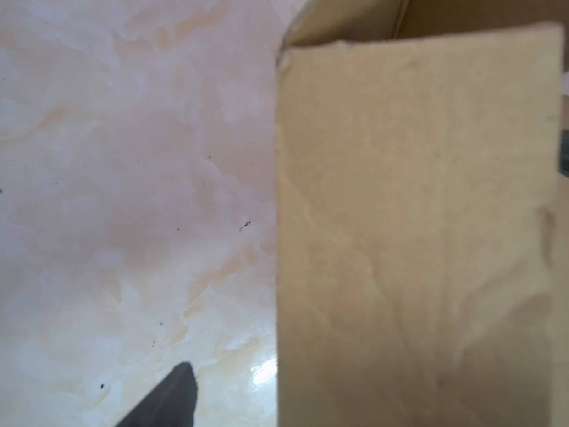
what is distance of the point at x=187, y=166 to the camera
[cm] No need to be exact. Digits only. 21
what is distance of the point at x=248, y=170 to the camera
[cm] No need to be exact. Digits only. 21
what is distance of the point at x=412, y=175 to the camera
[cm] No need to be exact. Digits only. 5
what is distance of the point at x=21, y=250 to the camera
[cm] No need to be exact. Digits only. 21
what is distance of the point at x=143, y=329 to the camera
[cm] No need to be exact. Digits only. 21
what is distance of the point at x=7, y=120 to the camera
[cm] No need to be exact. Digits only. 21
